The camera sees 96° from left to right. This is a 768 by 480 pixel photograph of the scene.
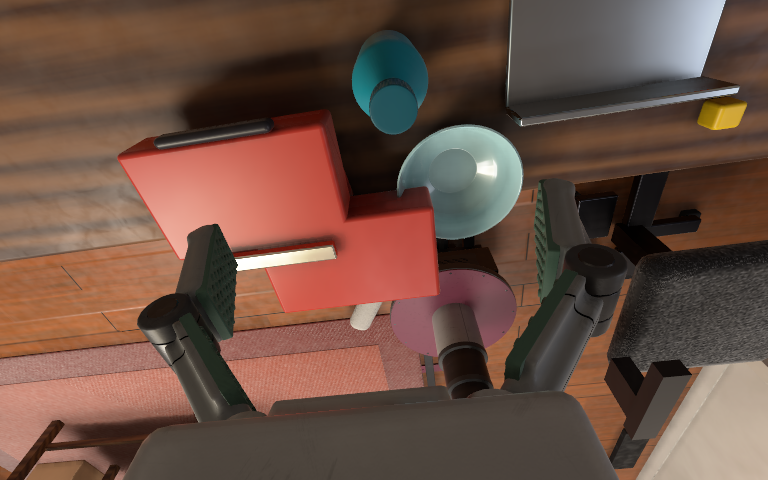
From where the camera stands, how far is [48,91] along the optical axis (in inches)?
15.88

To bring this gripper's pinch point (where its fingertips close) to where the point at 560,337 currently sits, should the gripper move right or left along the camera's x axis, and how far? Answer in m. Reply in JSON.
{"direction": "right", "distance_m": 0.047}

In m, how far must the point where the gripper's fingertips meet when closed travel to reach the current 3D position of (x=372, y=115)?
0.102

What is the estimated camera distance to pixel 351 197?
443 mm

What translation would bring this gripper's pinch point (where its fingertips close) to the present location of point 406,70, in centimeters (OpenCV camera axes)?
(2.0, -12.0, 10.3)

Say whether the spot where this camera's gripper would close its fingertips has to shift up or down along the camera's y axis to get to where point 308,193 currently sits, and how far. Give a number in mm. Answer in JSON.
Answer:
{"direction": "up", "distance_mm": 44}

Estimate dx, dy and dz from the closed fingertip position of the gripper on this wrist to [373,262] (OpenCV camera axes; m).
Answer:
(-0.010, 0.035, 0.279)

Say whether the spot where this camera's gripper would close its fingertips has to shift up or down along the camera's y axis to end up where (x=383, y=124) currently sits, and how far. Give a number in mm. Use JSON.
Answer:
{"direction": "up", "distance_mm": 70}

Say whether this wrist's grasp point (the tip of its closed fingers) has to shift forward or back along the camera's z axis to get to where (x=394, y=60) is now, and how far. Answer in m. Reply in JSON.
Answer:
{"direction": "forward", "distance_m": 0.104}

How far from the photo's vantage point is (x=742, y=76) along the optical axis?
403mm

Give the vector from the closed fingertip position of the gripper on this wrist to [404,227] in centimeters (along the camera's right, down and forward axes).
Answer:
(2.7, -0.8, 25.0)

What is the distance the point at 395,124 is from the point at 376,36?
149mm

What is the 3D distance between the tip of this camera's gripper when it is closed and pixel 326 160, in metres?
0.223

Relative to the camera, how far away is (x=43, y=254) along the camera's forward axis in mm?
536

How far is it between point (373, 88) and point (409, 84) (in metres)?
0.027

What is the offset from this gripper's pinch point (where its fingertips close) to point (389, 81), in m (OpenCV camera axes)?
(0.007, -0.096, 0.069)

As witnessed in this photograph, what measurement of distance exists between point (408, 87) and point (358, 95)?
0.248 ft

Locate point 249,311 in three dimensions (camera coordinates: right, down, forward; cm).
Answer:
(-63.5, 33.8, 164.9)

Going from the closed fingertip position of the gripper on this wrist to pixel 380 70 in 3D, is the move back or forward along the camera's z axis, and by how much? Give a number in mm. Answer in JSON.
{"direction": "forward", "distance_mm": 100}

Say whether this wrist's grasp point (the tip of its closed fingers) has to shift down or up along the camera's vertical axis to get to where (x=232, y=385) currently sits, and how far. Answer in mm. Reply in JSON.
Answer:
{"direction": "down", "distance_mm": 42}
